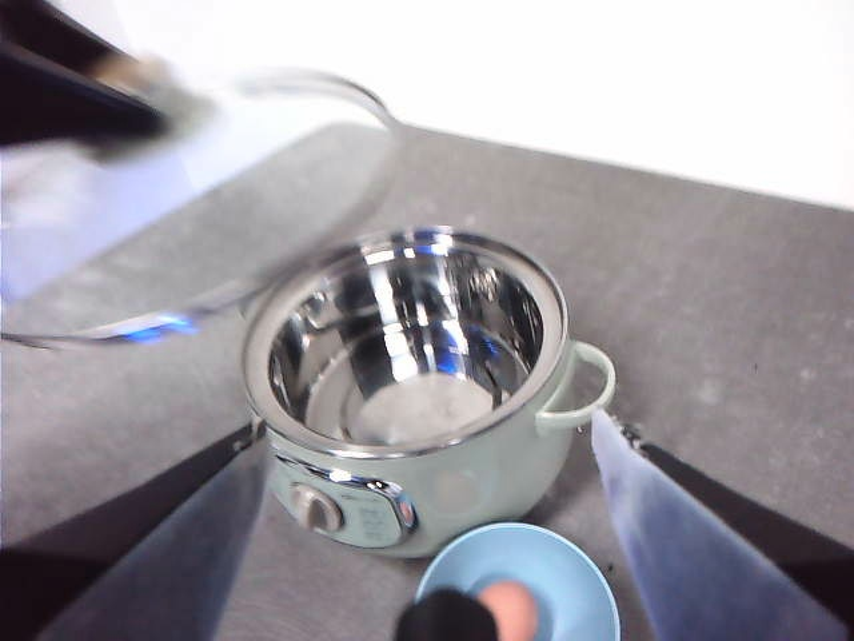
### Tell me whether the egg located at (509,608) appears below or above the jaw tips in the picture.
below

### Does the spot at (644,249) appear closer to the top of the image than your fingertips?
yes

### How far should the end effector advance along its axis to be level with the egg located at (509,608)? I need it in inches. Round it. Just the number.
7

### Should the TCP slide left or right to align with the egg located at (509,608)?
right

